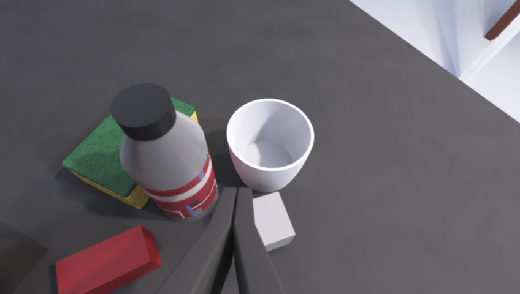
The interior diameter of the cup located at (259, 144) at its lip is 6.9 cm.
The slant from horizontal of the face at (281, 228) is 0°.
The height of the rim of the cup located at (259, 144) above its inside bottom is 5.9 cm.
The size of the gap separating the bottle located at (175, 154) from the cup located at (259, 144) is 1.7 cm.
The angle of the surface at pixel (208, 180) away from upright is 0°.
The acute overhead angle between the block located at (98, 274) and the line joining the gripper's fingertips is 27°.
